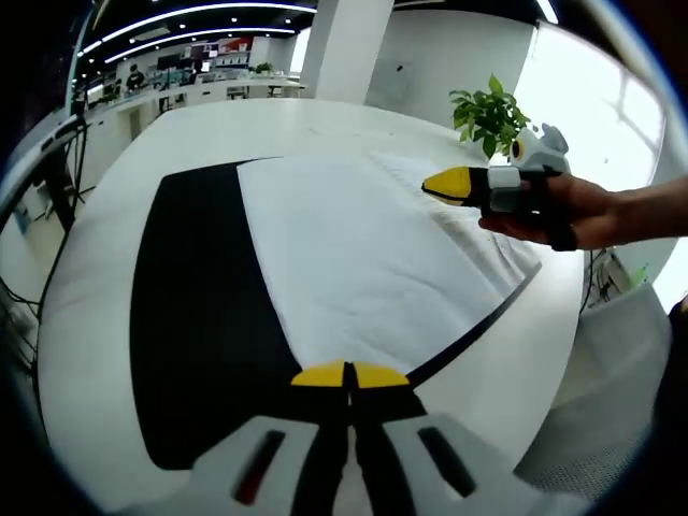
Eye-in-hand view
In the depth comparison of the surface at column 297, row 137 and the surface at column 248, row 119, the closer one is the surface at column 297, row 137.
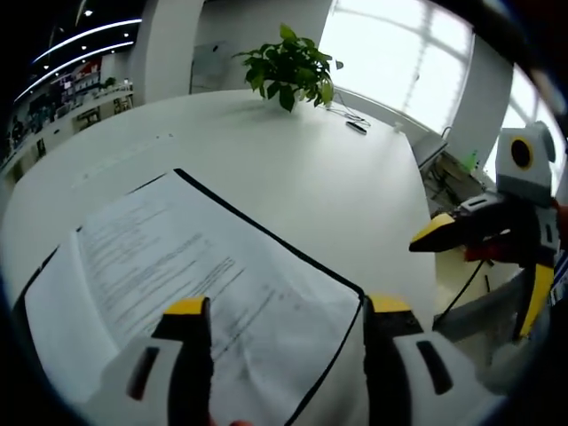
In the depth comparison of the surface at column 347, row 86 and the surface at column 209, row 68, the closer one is the surface at column 347, row 86.
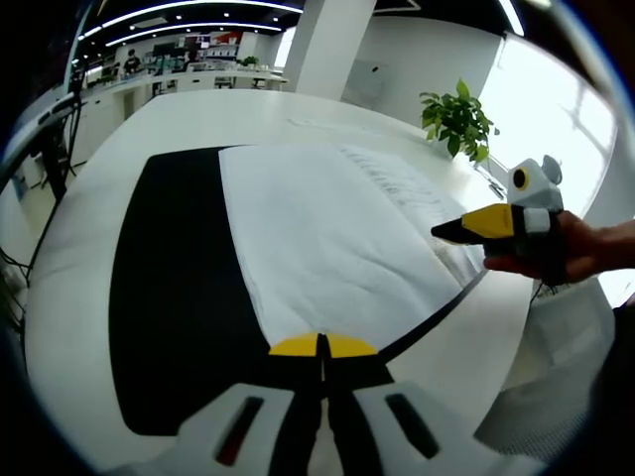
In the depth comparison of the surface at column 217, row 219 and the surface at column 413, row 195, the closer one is the surface at column 217, row 219.
